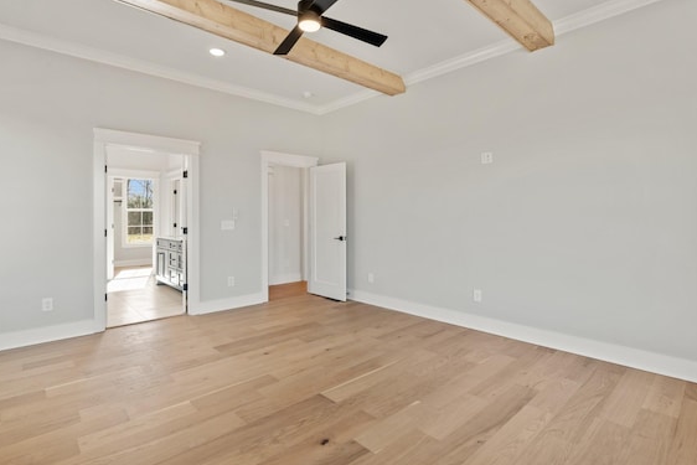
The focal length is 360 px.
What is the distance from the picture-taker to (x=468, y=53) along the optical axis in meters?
3.95

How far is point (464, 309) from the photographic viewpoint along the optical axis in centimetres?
417

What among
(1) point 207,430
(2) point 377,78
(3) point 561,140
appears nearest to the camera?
(1) point 207,430

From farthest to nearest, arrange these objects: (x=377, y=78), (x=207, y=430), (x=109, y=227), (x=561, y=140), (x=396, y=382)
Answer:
(x=109, y=227) → (x=377, y=78) → (x=561, y=140) → (x=396, y=382) → (x=207, y=430)

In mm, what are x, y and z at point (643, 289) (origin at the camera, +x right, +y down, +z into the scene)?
(2447, 471, 3003)

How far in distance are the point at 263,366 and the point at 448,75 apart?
3.76 metres

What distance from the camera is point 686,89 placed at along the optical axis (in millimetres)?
2779

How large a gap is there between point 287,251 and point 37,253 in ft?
13.1

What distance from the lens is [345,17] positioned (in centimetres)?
327

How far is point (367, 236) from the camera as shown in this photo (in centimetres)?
531

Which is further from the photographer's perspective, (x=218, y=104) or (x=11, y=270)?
(x=218, y=104)

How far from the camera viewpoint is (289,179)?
282 inches

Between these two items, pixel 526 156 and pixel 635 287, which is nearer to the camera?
pixel 635 287

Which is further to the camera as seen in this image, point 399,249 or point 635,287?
point 399,249

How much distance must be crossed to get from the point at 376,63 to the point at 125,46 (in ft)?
8.96

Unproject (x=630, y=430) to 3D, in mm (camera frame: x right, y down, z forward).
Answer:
(1690, 1186, 2186)

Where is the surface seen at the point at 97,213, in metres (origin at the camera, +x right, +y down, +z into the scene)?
(-2.75, -0.21, 3.92)

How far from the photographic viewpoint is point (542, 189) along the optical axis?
11.6 feet

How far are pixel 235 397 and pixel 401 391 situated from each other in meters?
1.19

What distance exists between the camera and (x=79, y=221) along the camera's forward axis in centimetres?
384

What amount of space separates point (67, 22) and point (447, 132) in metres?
3.98

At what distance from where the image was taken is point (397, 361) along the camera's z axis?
319 cm

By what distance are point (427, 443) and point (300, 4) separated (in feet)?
9.99
